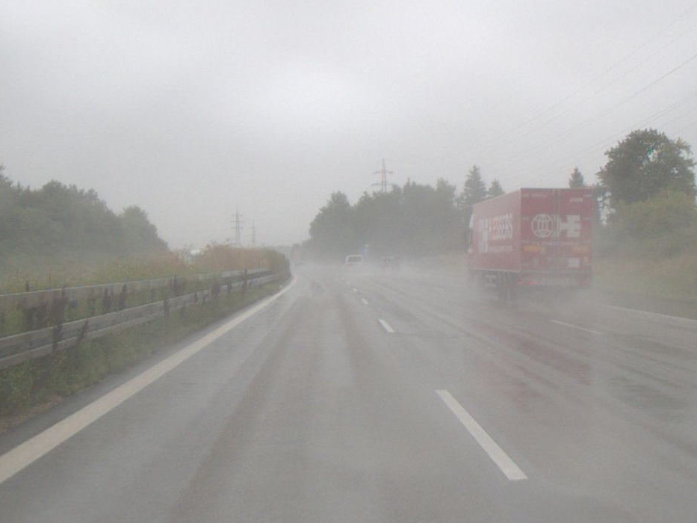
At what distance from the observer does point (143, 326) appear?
21.5 m

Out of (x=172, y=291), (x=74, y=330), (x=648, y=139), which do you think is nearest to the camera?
(x=74, y=330)

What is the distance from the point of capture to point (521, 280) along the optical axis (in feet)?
140

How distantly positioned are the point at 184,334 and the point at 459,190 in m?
20.2

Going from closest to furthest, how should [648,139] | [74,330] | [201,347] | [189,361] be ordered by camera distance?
1. [74,330]
2. [189,361]
3. [201,347]
4. [648,139]

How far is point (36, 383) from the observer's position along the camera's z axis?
1319cm

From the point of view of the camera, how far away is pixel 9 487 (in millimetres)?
8340

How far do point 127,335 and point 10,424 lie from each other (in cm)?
612

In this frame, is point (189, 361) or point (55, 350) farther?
point (189, 361)

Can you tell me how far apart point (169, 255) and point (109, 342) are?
17739mm

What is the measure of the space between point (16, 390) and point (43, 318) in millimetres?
2139

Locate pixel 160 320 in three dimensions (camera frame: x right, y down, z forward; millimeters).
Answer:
(-3679, 1112, 23666)

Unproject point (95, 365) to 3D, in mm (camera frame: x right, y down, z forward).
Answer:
(-3388, 1324, 16195)

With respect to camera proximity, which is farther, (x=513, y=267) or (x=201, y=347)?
(x=513, y=267)

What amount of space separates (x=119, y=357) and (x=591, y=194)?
28159 millimetres

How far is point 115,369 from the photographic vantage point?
16756 millimetres

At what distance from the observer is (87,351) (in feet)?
52.5

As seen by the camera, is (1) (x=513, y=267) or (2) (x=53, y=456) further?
(1) (x=513, y=267)

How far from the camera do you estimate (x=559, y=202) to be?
4256 centimetres

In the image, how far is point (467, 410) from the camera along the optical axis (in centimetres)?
1265

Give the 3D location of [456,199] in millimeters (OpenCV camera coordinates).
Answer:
(3842, -2111, 42697)

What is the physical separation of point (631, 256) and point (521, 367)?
5.39 m

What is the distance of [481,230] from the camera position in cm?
4273
